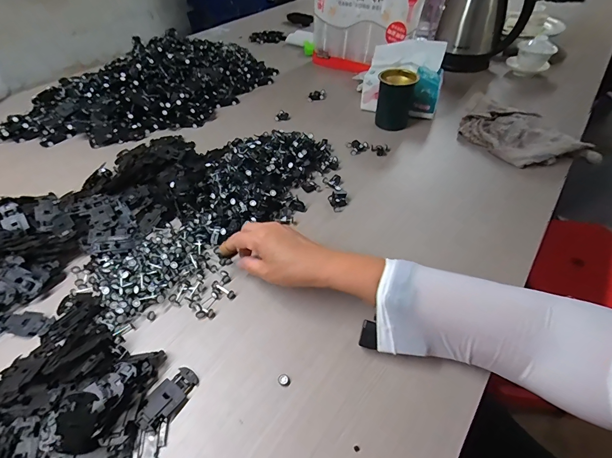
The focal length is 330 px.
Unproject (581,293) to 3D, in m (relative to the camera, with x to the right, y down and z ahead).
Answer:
(0.626, 0.146, 0.759)

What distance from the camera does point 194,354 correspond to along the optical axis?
1.248 feet

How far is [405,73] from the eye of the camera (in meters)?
0.66

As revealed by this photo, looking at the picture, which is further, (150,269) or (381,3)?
(381,3)

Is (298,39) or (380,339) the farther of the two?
(298,39)

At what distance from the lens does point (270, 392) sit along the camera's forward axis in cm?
34.6

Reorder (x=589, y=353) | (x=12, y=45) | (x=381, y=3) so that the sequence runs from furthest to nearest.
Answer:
(x=12, y=45) → (x=381, y=3) → (x=589, y=353)

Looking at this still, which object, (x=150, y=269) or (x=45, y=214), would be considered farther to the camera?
(x=45, y=214)

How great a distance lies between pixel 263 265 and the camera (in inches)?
15.39

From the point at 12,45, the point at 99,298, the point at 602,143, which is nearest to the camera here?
the point at 99,298

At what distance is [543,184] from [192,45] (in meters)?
0.89

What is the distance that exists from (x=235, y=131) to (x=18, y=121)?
1.512ft

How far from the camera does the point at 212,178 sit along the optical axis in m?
0.56

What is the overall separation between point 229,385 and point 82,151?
58.9 cm

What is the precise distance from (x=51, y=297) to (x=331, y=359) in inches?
14.49

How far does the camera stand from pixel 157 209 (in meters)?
0.53

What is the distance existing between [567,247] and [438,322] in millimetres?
644

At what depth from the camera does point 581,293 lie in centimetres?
76.0

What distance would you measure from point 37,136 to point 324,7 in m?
0.74

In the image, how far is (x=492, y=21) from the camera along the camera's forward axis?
833mm

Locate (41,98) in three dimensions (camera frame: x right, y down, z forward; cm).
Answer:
(-61.9, -30.6, 78.2)

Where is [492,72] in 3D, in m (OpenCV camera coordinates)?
(0.478, -0.401, 0.857)

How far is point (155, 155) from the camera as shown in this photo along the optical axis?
60.1 centimetres
